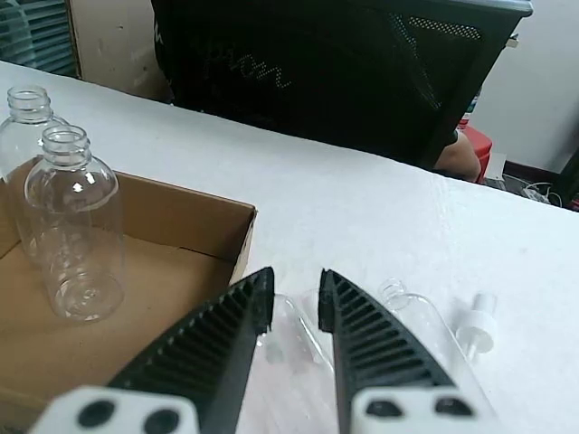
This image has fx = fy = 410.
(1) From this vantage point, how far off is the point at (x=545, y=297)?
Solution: About 0.34 m.
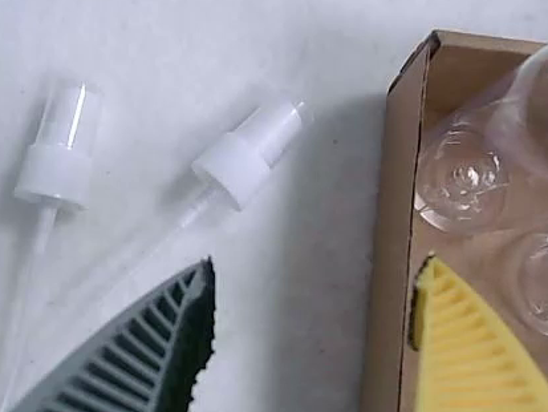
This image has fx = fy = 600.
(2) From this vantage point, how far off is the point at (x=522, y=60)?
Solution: About 0.19 m.
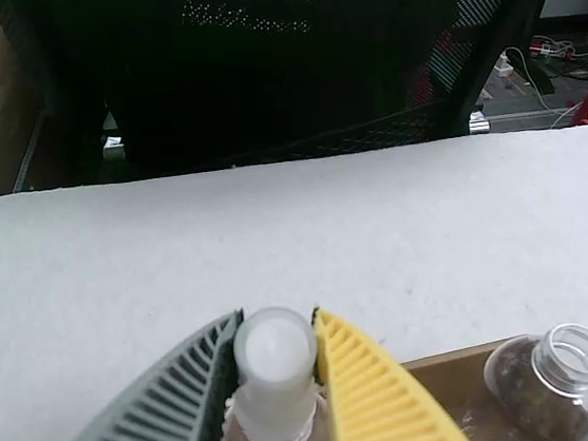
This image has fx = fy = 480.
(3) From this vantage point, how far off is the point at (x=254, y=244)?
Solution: About 0.33 m.
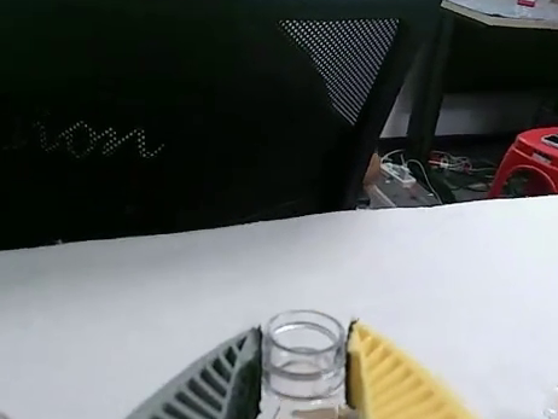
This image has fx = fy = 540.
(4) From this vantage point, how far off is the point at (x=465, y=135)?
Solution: About 2.80 m.
